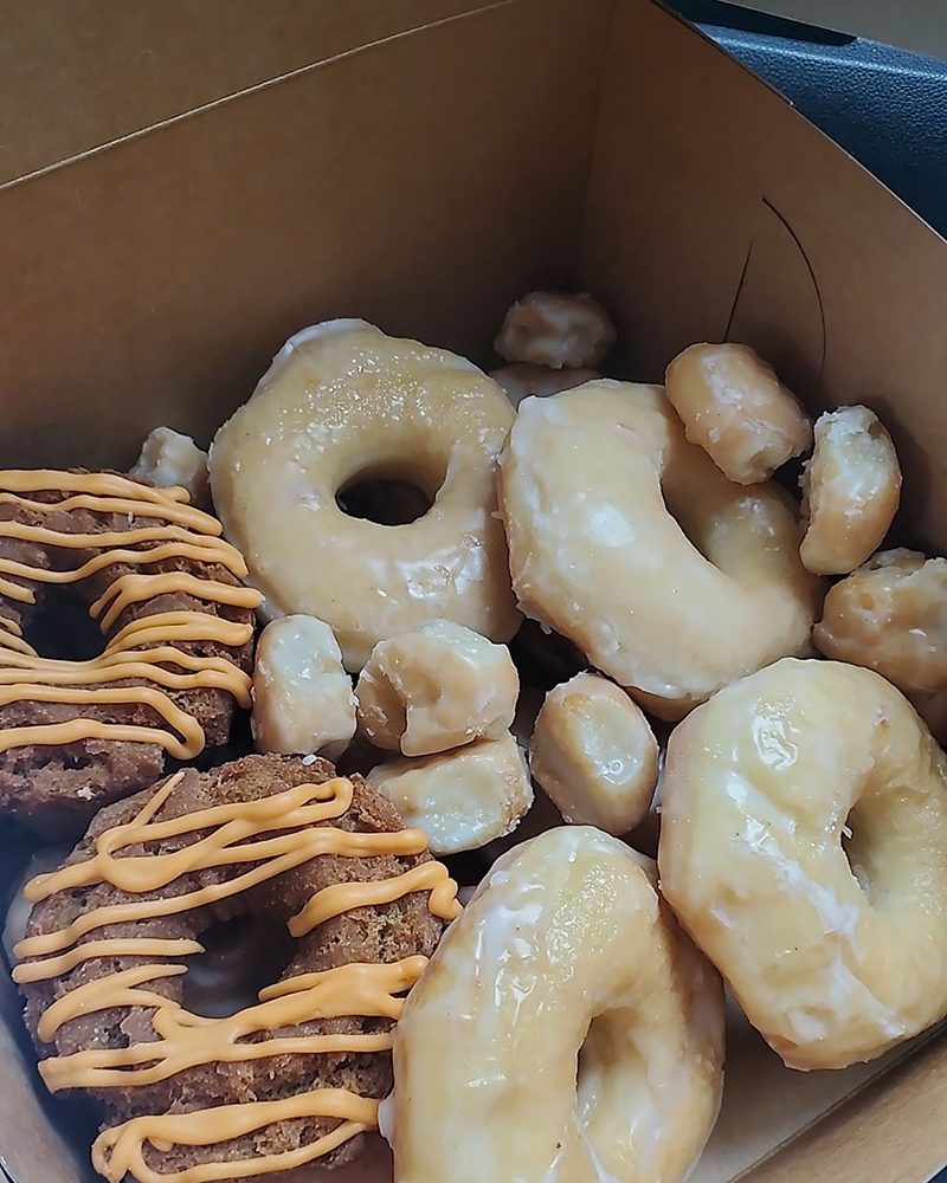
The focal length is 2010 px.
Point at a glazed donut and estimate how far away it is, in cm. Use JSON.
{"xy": [350, 441], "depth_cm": 52.9}
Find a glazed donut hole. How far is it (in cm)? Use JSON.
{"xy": [848, 491], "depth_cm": 49.8}
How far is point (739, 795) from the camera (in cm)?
45.5
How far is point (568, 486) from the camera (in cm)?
49.4
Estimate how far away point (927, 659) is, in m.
0.50
